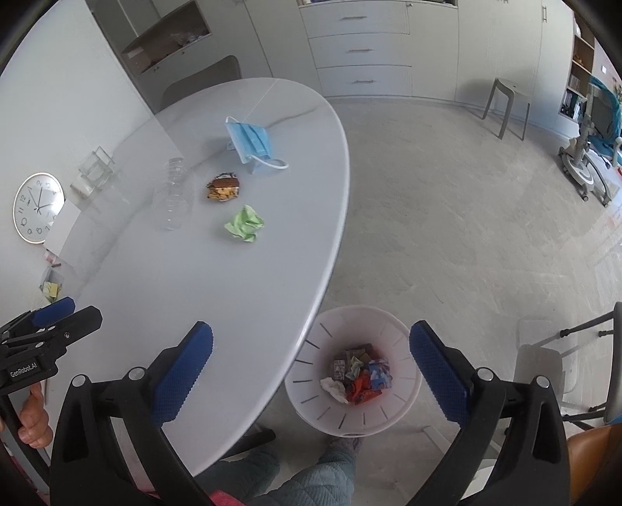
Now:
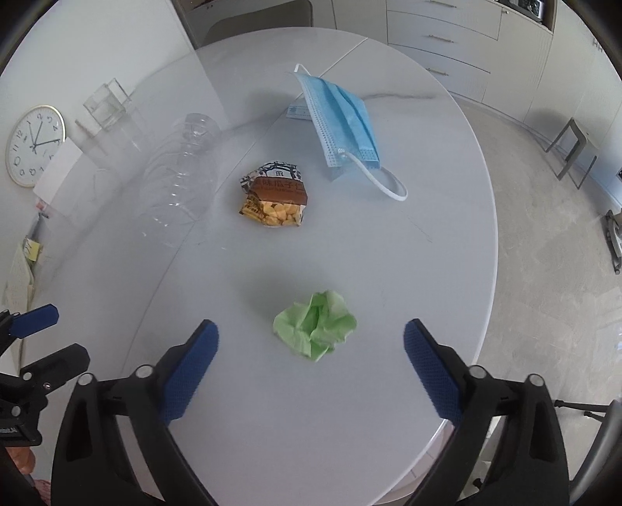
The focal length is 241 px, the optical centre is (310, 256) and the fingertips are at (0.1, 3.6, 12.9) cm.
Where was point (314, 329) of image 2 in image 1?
[243, 225]
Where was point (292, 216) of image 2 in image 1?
[232, 192]
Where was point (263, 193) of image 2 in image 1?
[217, 184]
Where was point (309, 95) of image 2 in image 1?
[232, 134]
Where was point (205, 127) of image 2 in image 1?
[181, 165]
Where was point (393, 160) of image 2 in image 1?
[283, 153]
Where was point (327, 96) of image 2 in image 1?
[242, 132]
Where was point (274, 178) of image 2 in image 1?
[222, 178]
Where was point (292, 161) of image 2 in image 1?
[231, 171]
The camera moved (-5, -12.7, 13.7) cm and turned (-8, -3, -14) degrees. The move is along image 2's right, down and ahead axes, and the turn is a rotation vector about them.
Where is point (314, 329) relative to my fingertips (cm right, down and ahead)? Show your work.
Same point in image 1: (243, 225)
Lens distortion: small
Without the rotation = (243, 225) rotated by (8, 3, 14) degrees = (268, 177)
Parallax in y = 177 - 329 = -152 px
Pixels from centre = 177 - 256 = -79 px
Depth = (focal length * move down - pixels from centre * move ahead) / parallax = (241 * (-12.7) - (-79) * 13.7) / (-152) = (-3060.7 - (-1082.3)) / (-152) = -1978.4 / (-152) = 13.0 cm
Right of the camera ~ 0.2 cm
Down from the camera ~ 4.1 cm
From the fingertips = (right, down, depth) - fingertips = (0.2, 4.1, 13.0) - (0.1, 3.6, 12.9) = (0.1, 0.5, 0.1) cm
Between the fingers? yes
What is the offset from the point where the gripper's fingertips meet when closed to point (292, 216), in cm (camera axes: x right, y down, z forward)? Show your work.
Same point in image 1: (232, 192)
Lens distortion: too large to triangulate
Estimated depth ~ 17.0 cm
Right of the camera = (x - centre x) * depth / focal length = (292 - 310) * 17.0 / 241 = -1.3 cm
Down from the camera = (y - centre y) * depth / focal length = (216 - 256) * 17.0 / 241 = -2.8 cm
From the fingertips = (right, down, depth) - fingertips = (-1.3, -2.8, 17.0) - (0.1, 3.6, 12.9) = (-1.4, -6.4, 4.1) cm
Between the fingers? no
